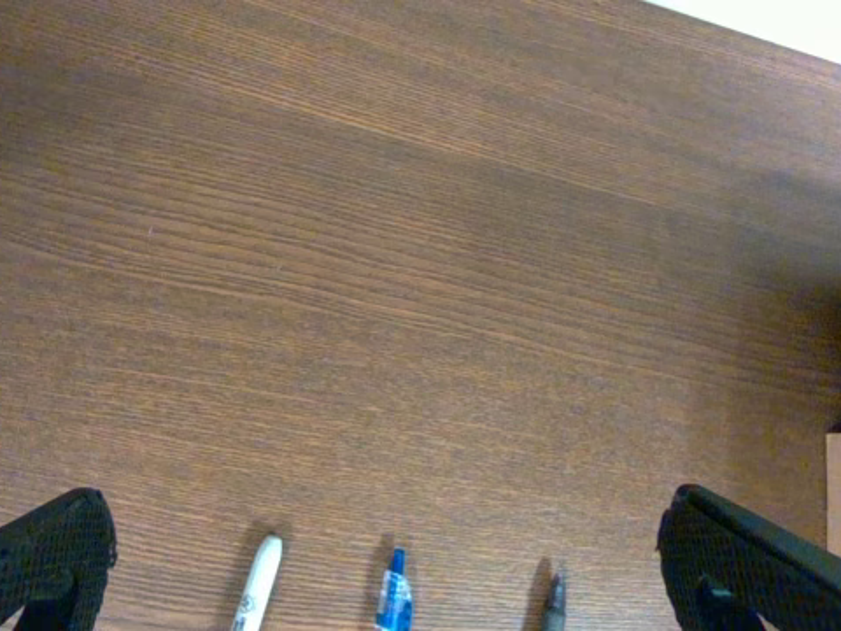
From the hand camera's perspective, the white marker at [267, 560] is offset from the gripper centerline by 13.2 centimeters down.
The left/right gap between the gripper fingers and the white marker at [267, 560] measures 5.6 centimeters to the left.
